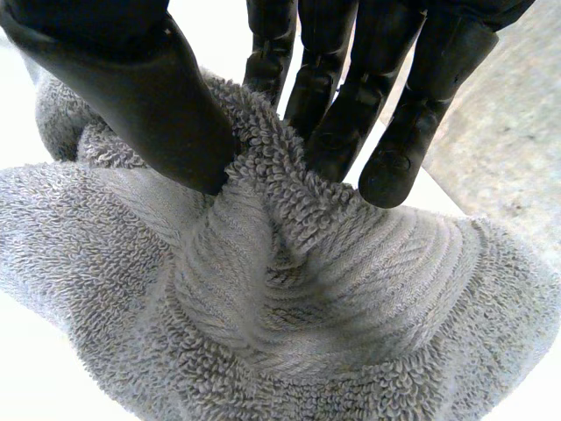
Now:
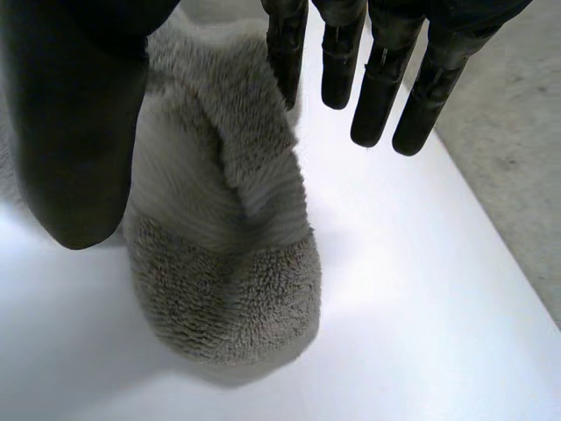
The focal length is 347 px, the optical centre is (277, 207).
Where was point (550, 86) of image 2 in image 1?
[539, 134]
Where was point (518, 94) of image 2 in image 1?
[509, 143]
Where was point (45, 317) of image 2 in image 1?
out of view
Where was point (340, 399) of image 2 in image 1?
out of view
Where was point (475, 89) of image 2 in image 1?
[468, 142]
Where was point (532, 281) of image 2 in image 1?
out of view
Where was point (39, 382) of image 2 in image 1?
out of view
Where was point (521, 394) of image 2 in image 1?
out of view
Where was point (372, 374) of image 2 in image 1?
out of view
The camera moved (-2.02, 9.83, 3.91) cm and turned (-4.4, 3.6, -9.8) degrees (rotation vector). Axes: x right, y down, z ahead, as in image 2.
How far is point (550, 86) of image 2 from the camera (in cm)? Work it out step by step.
Match in image 1: (539, 134)
Lens distortion: small
With the camera's turn undone = (539, 134) rotated by (4.4, -3.6, 9.8) degrees = (520, 153)
Parallax in y = 153 - 86 = 67 px
Pixels from centre = 153 - 207 = -54 px
Depth = (focal length × move down - pixels from centre × move ahead) / parallax = (347 × 9.83 - (-54) × 3.91) / 67 = (3411.01 - (-211.14)) / 67 = 3622.15 / 67 = 54.1 cm
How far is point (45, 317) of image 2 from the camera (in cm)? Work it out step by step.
Match in image 1: out of view, so can't triangulate
Depth ≈ 22.6 cm
